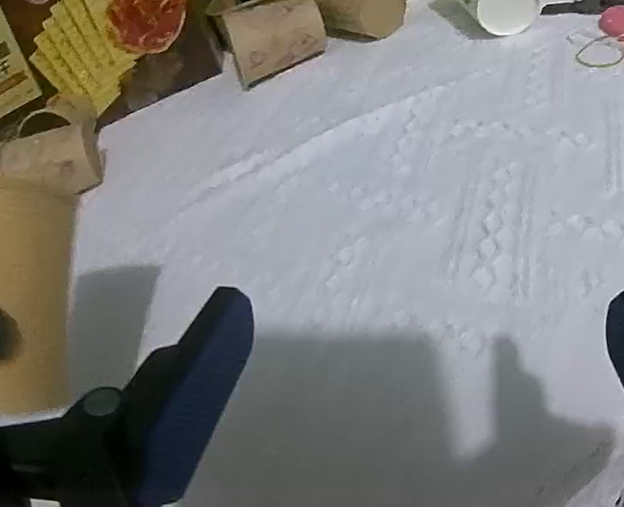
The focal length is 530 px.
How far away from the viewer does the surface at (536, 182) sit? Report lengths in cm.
25.5 cm.
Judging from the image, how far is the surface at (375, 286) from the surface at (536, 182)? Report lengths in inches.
3.9 in.
